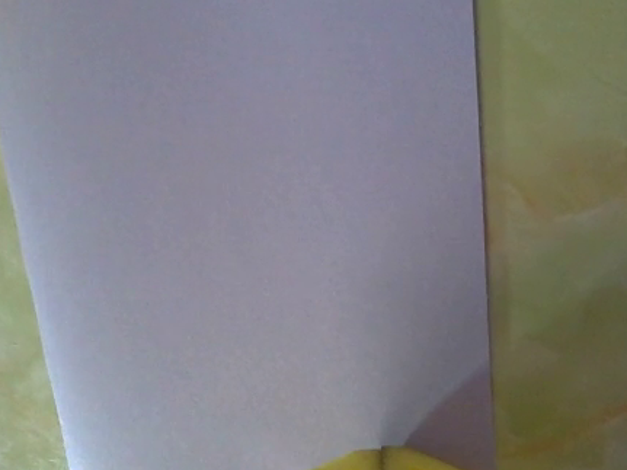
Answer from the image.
distance from camera to the surface at (195, 333) - 11 cm.
camera range to the surface at (515, 291) - 7 cm.
the surface at (118, 300) distance from lens - 12 cm.
